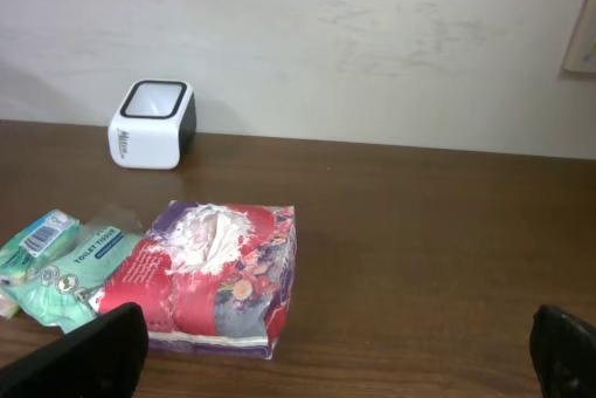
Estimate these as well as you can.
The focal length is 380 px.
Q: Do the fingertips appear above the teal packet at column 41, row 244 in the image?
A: No
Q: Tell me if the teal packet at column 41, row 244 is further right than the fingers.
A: No
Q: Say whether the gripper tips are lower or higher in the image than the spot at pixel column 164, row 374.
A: Higher
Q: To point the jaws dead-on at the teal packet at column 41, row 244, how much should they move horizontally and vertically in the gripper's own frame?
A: 23.1 cm to the left, then 9.3 cm down
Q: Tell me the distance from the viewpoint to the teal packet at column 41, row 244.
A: Approximately 29.6 cm
